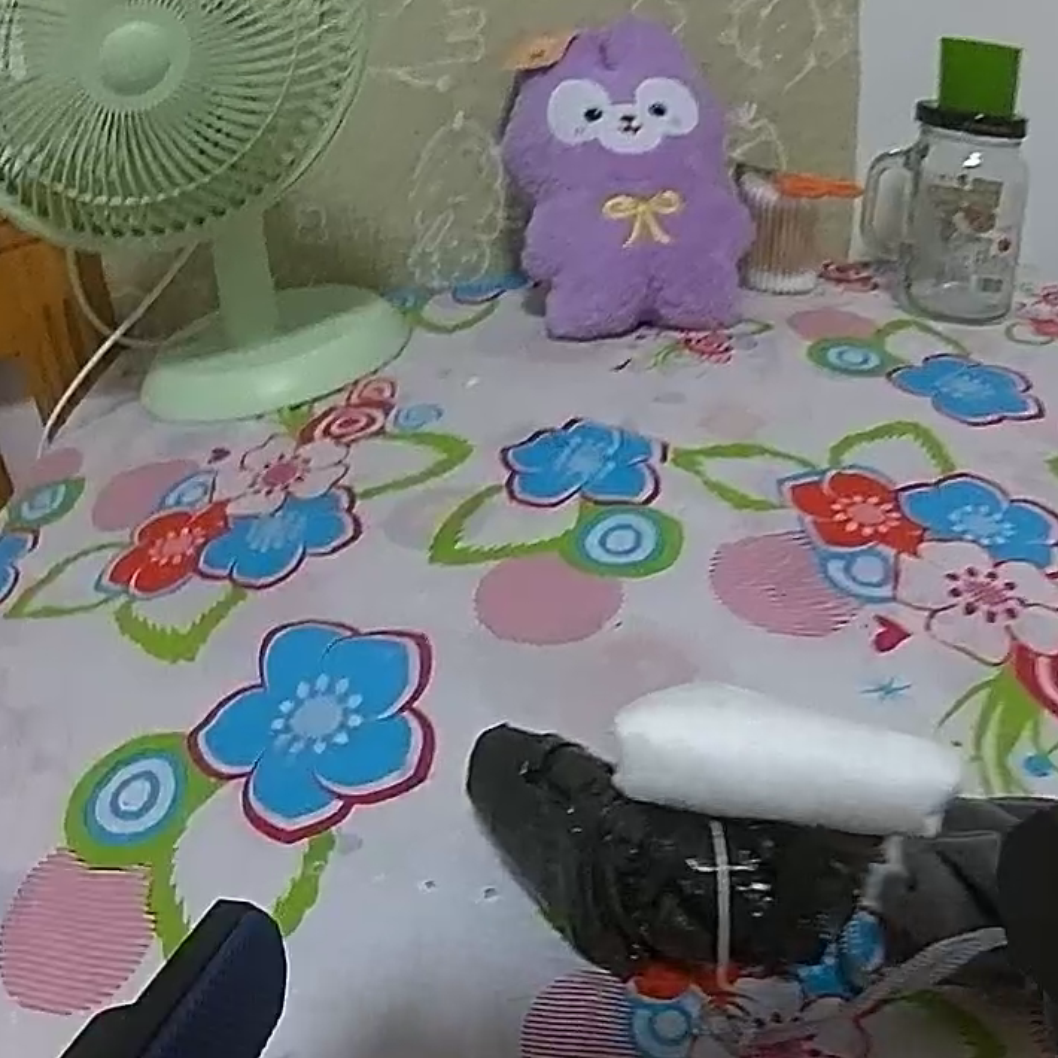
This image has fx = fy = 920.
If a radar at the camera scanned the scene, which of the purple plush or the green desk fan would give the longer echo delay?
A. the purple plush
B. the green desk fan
A
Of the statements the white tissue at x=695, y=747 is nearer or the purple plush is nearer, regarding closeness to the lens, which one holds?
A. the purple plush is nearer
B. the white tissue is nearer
B
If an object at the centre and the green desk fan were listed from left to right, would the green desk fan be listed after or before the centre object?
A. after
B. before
B
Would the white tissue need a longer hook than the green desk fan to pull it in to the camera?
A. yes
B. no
B
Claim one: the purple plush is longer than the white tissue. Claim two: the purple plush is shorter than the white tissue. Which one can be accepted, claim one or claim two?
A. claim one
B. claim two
A
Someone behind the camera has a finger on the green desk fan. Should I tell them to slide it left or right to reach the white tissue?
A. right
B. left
A
